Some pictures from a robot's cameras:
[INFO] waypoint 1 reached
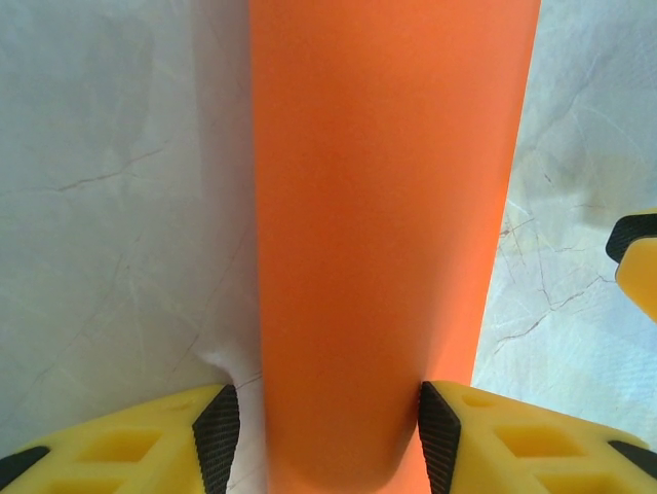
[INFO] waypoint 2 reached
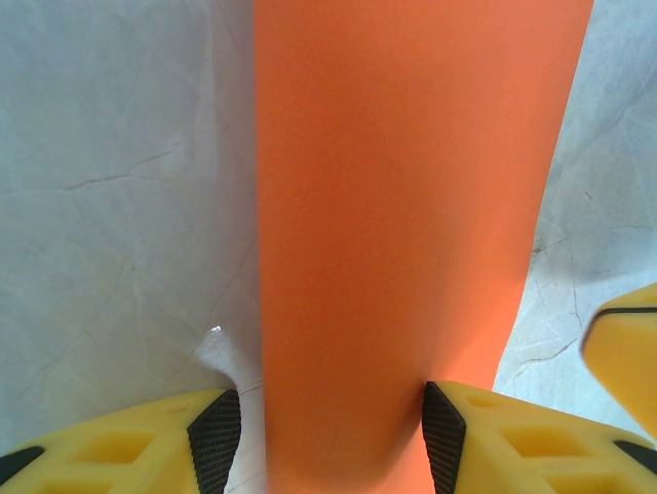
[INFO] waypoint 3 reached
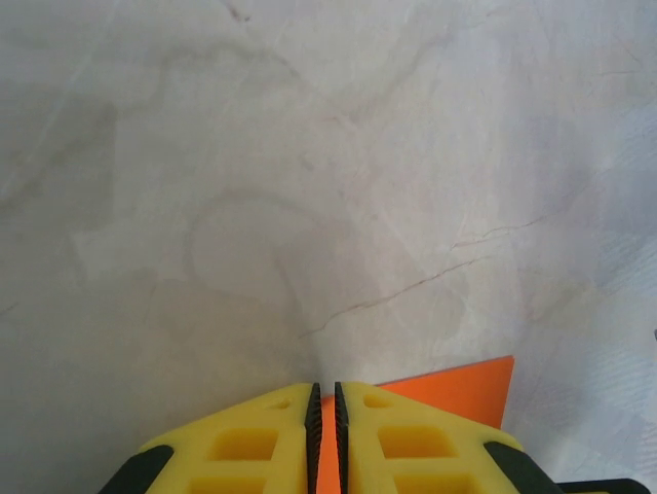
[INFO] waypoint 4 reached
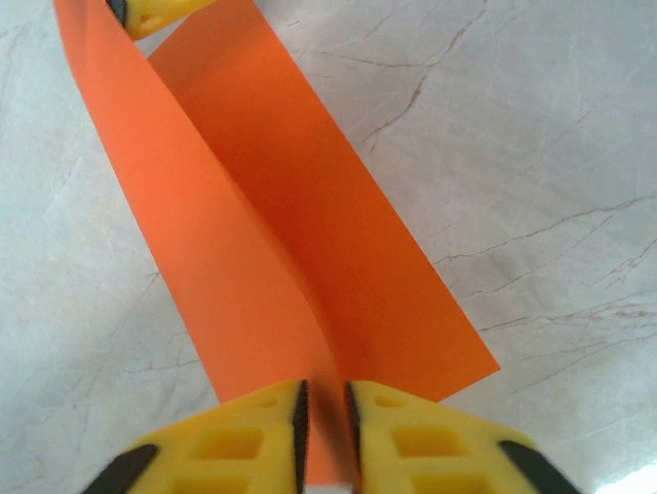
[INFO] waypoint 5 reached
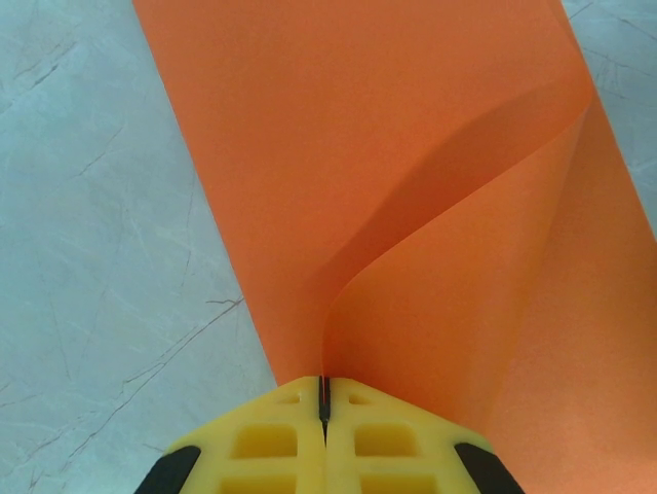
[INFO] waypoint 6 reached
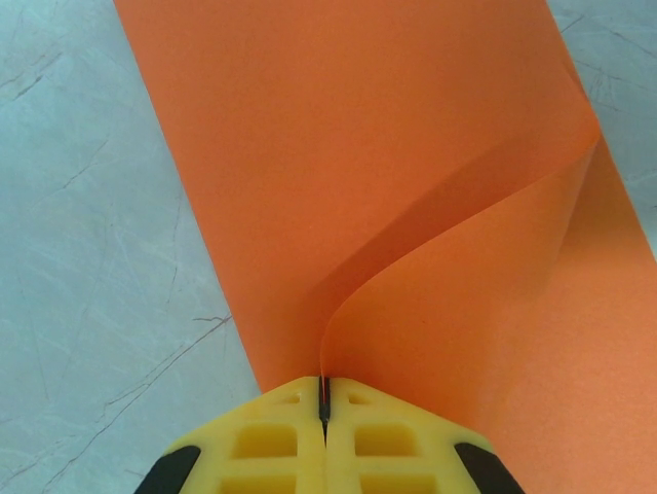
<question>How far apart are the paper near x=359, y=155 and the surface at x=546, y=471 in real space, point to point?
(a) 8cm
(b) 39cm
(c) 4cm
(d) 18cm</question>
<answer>(a)</answer>
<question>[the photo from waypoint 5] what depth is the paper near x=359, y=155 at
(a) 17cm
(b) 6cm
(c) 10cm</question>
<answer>(c)</answer>
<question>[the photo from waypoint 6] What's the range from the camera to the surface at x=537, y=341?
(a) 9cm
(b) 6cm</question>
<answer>(a)</answer>
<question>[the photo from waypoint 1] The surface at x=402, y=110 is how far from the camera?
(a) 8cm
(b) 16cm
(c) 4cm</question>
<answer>(a)</answer>
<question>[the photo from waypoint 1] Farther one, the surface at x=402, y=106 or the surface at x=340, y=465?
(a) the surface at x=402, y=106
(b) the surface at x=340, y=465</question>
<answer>(b)</answer>
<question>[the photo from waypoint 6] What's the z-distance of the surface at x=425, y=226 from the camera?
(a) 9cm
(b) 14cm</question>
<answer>(a)</answer>
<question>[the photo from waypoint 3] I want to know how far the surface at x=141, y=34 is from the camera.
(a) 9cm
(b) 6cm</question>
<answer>(b)</answer>
